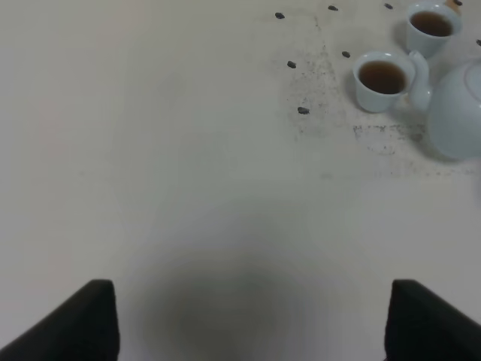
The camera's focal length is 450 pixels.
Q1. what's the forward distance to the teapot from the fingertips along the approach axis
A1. 23.7 centimetres

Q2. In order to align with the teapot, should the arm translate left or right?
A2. right

